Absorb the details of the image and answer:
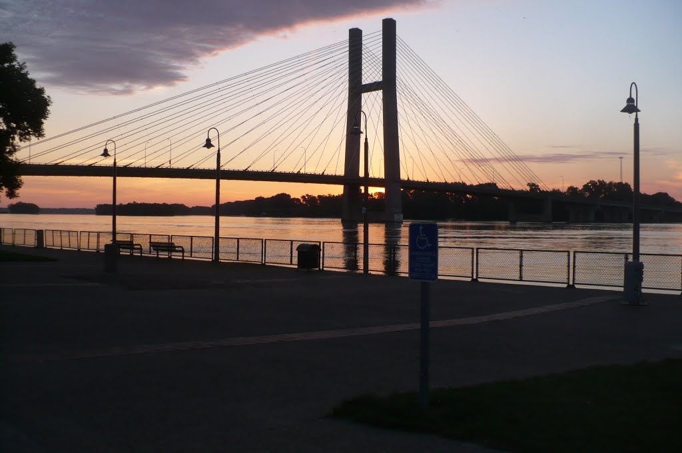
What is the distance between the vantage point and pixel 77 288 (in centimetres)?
1725

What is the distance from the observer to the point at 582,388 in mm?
7246

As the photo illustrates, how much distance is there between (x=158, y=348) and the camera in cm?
960

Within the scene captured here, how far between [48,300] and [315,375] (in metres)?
8.98

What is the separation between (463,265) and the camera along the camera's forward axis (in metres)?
35.6

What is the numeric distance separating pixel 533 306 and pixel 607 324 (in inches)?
99.8

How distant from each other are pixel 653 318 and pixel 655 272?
21618 mm

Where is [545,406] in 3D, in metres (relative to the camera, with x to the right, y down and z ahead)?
(1.99, 1.75, 6.49)

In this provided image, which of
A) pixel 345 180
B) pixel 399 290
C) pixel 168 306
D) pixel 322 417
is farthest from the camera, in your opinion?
pixel 345 180

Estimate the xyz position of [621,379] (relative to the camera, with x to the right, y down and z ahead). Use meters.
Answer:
(3.22, 1.76, 7.65)

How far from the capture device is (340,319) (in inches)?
503

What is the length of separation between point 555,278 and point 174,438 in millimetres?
25350

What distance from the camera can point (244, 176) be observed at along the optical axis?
6303 centimetres

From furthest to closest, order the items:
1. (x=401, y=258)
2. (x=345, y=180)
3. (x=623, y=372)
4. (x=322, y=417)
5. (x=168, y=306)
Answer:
1. (x=345, y=180)
2. (x=401, y=258)
3. (x=168, y=306)
4. (x=623, y=372)
5. (x=322, y=417)

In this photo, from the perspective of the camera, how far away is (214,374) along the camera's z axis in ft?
26.5

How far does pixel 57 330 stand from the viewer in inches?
429

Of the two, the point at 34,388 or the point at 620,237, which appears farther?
the point at 620,237

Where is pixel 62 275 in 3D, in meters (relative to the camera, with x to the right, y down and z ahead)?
(-8.78, 1.54, 20.98)

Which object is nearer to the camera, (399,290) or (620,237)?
(399,290)

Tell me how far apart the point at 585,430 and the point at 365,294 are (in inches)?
447

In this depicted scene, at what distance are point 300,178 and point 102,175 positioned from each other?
19.2 m

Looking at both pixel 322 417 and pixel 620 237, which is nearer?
pixel 322 417

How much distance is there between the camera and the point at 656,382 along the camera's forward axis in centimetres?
750
